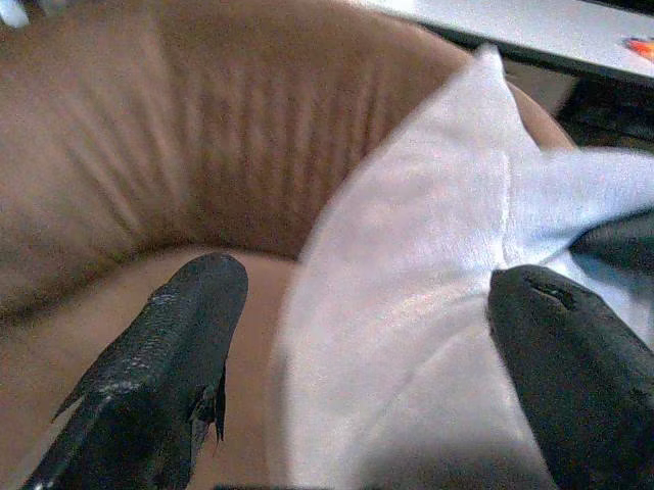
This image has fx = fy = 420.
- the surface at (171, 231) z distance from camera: 0.635 m
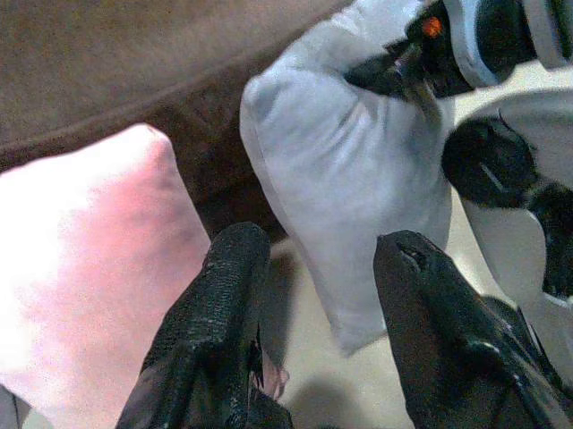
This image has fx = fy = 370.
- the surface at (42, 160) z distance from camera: 0.278 m
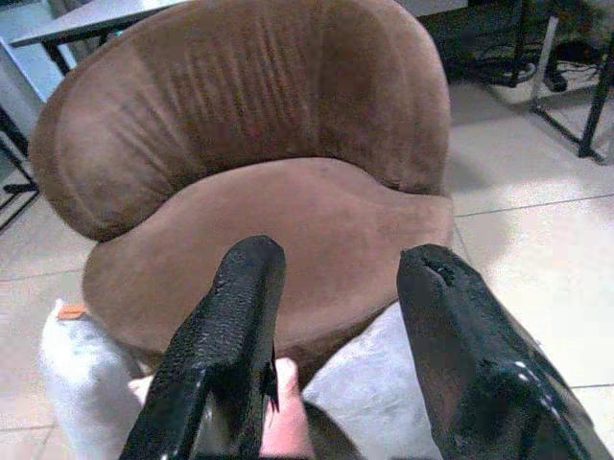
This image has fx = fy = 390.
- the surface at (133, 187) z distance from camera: 0.874 m
